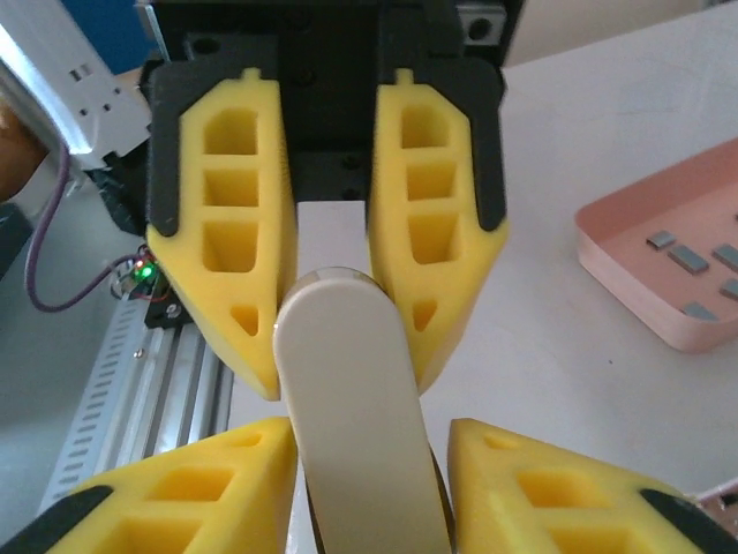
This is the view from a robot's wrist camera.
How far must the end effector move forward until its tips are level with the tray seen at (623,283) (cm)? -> 21.3 centimetres
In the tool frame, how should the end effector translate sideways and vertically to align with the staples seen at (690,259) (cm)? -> right: 24.1 centimetres and down: 6.8 centimetres
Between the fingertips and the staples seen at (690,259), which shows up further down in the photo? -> the fingertips
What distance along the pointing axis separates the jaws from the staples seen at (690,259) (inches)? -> 9.5 inches
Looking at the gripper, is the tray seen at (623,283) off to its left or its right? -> right
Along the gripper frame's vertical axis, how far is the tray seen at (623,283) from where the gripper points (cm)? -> down: 7.4 centimetres
